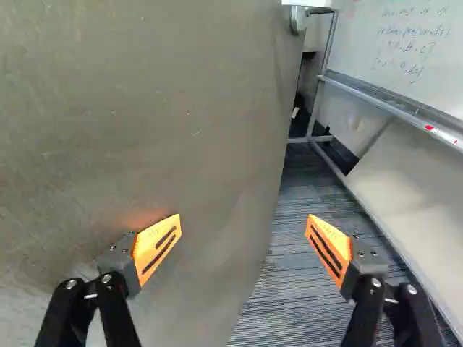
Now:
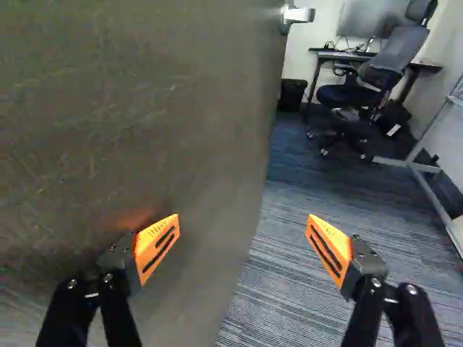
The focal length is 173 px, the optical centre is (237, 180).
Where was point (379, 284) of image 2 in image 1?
on the gripper
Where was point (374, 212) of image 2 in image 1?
[290, 188]
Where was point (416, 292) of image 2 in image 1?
on the gripper
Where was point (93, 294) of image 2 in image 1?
on the gripper
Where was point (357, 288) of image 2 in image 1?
on the gripper
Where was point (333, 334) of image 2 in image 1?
[273, 315]
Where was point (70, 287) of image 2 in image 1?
on the gripper
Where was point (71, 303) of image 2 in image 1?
on the gripper
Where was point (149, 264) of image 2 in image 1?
on the gripper
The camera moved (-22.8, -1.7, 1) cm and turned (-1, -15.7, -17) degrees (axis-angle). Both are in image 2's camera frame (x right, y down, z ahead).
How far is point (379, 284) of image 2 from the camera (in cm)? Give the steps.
Match in image 1: it moves with the camera, so can't triangulate
Estimated depth ≈ 10.3 cm
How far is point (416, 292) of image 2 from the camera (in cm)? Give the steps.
Match in image 1: it moves with the camera, so can't triangulate
Estimated depth ≈ 9.4 cm
